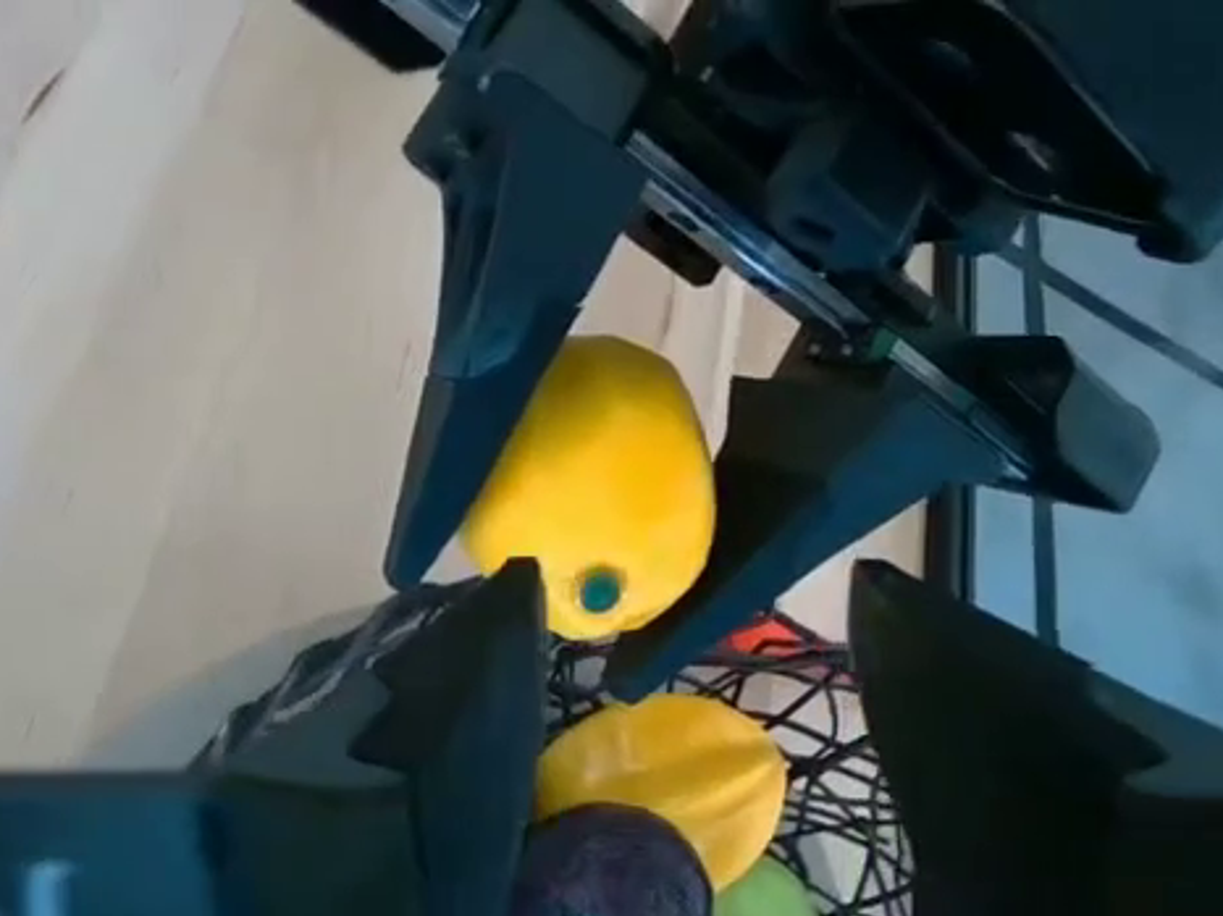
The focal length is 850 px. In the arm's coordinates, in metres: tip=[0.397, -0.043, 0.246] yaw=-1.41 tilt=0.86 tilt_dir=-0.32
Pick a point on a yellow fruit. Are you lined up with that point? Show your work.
Yellow fruit: pixel (597, 499)
Going straight down, the gripper lands at: (575, 653)
Gap right in the picture: about -0.002 m
Gap up in the picture: about 0.022 m
Picture right, in the arm's axes = (cos(yaw), sin(yaw)) = (cos(-1.41), sin(-1.41)) = (0.160, -0.987)
Picture up, in the arm's axes = (-sin(yaw), cos(yaw)) = (0.987, 0.160)
Move = gap right * picture right + gap up * picture up = -0.002 * (0.160, -0.987) + 0.022 * (0.987, 0.160) = (0.021, 0.005) m
Target = tip + move = (0.397, -0.043) + (0.021, 0.005) = (0.418, -0.038) m
Distance to move = sqrt(0.021^2 + 0.005^2) = 0.022 m
Lined up (within 0.02 m)? 0.022 >= 0.02, so no
